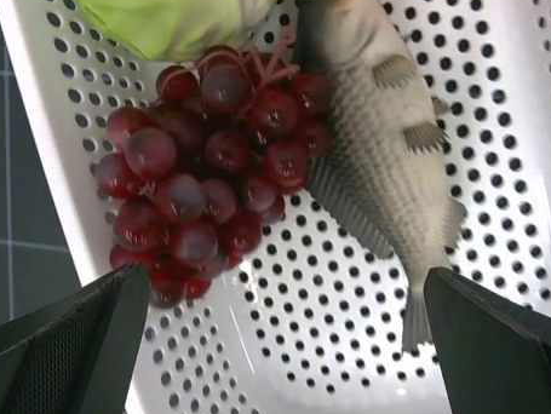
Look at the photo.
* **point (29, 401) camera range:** 8 cm.
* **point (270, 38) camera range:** 27 cm.
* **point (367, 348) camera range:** 27 cm.
